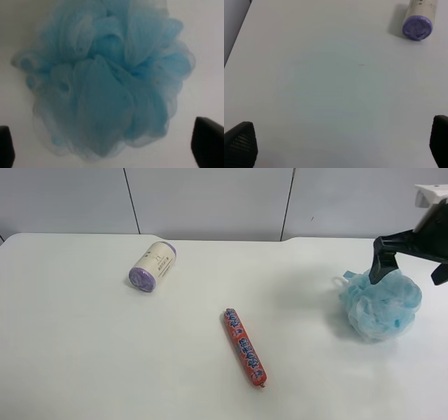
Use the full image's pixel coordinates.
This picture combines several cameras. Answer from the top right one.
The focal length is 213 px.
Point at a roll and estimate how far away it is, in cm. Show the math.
Pixel: (417, 21)
Endpoints: (405, 15), (434, 22)
Apparent size = sqrt((434 - 405)^2 + (22 - 15)^2) = 30 px
Actual size: about 6.1 cm
Depth = focal length * actual size / apparent size = 213 * 6.1 / 30 = 43.3 cm
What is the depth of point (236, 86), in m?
0.425
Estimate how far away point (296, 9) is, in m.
0.546
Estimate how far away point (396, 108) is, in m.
0.388
